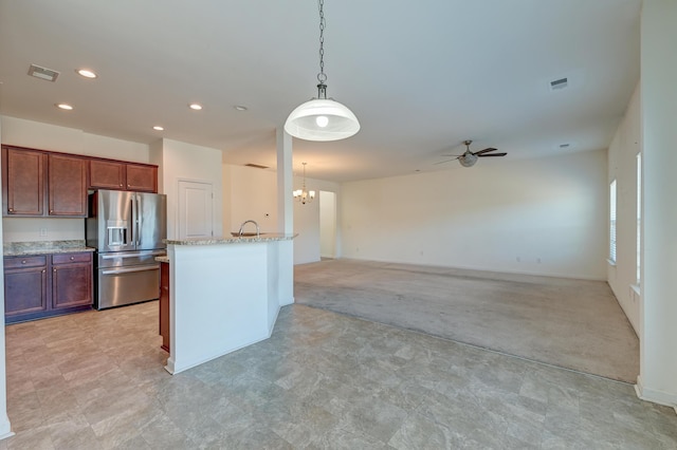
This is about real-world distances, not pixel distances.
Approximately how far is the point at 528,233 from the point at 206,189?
24.3 feet

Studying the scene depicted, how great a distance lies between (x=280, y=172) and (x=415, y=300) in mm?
2965

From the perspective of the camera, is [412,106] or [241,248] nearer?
[241,248]

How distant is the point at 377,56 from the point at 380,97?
2.89 ft

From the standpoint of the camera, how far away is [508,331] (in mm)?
3463

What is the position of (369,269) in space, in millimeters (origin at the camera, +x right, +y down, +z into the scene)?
(842, 1213, 8008)

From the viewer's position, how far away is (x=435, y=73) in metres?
2.96

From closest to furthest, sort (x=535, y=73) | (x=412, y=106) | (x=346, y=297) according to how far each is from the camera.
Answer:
(x=535, y=73)
(x=412, y=106)
(x=346, y=297)

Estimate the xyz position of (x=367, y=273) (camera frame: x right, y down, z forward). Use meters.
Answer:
(0.73, 1.22, 7.50)

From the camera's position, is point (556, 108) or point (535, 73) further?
point (556, 108)

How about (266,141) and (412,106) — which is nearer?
(412,106)

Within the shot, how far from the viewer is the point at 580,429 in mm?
1837

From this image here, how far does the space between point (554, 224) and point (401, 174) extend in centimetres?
417

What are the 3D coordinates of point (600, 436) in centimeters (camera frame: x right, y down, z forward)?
(156, 127, 177)

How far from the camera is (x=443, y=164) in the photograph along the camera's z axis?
7621 millimetres

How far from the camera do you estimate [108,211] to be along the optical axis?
4.36 metres

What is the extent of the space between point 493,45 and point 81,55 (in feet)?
11.7

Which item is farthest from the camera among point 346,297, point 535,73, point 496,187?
point 496,187

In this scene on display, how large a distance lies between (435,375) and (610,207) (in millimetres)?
5809

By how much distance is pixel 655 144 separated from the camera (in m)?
2.10

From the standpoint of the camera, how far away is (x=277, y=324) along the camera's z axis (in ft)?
12.1

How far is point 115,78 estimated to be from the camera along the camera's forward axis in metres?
3.01

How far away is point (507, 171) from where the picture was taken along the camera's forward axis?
7.53 metres
